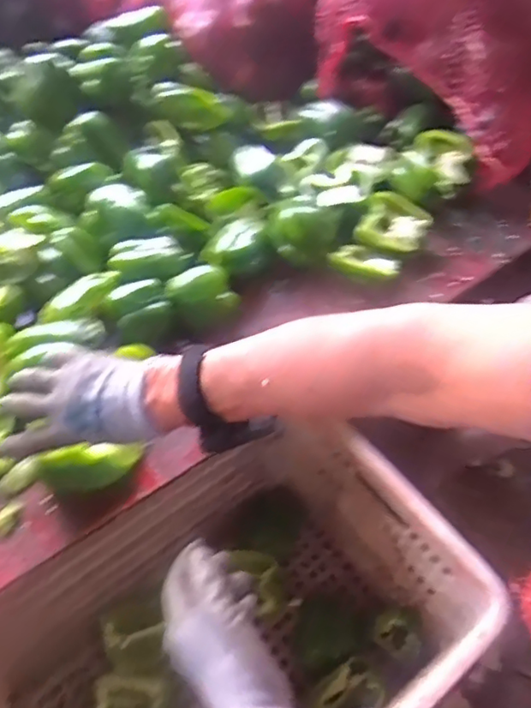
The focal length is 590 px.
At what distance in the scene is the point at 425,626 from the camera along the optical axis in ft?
2.70

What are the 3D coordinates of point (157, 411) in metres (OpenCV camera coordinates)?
(-0.089, 0.047, 0.488)

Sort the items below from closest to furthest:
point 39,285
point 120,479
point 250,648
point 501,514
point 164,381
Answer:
point 250,648 < point 164,381 < point 120,479 < point 39,285 < point 501,514

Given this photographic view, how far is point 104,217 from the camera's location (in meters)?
0.81

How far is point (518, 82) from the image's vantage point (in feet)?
4.33

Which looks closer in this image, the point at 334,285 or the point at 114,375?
the point at 114,375

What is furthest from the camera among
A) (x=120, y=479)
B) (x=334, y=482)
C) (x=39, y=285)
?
(x=334, y=482)

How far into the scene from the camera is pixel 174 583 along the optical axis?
1.537 feet

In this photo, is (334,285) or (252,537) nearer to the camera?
(334,285)

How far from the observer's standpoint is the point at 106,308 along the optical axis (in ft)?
2.39

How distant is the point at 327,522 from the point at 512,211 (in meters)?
0.58

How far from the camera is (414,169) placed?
921 mm

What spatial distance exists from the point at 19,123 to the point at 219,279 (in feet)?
1.67

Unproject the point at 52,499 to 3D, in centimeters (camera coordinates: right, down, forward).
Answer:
(-22.0, 15.0, 61.6)

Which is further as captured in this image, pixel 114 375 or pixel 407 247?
pixel 407 247

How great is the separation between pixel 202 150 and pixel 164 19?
0.34m

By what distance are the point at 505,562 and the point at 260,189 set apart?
0.72 m

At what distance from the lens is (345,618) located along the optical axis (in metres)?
0.88

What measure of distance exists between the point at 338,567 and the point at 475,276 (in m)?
0.50

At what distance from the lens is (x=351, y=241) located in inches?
33.53

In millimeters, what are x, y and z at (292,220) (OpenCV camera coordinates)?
(37, -181, 794)

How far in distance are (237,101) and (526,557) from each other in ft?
2.95

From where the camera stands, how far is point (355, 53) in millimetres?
1066
